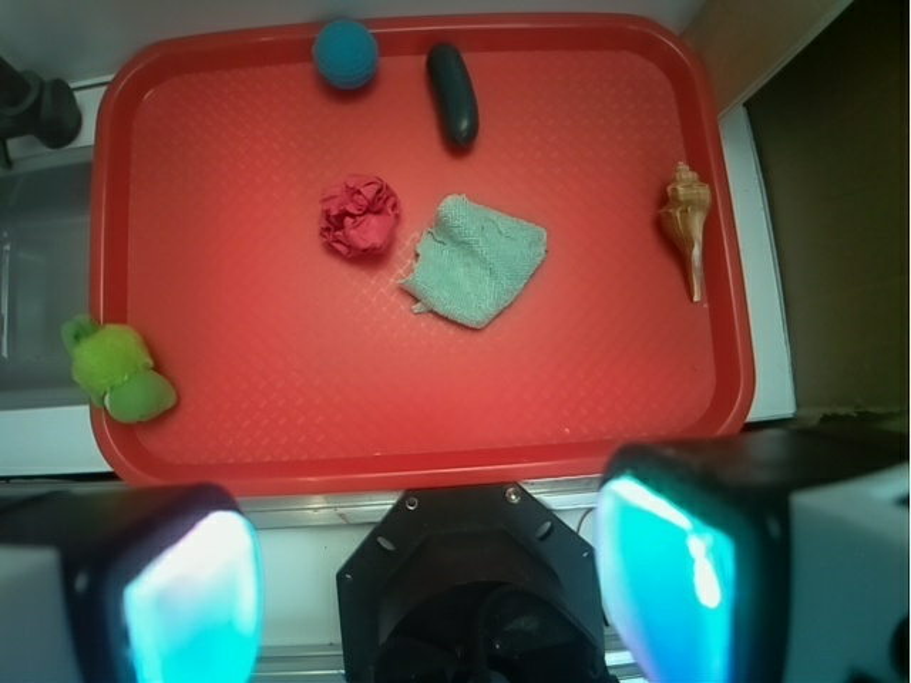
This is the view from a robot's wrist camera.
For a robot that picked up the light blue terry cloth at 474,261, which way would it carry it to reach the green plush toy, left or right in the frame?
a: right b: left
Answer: b: left
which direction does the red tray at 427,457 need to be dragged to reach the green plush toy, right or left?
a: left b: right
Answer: a: left
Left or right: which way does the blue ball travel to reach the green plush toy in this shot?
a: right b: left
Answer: b: left
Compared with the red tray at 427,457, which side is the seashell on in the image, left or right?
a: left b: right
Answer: b: right
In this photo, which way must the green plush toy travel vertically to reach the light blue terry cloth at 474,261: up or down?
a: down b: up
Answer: b: up
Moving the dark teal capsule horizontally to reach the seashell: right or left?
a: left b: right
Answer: b: right
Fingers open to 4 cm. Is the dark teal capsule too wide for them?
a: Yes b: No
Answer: b: No
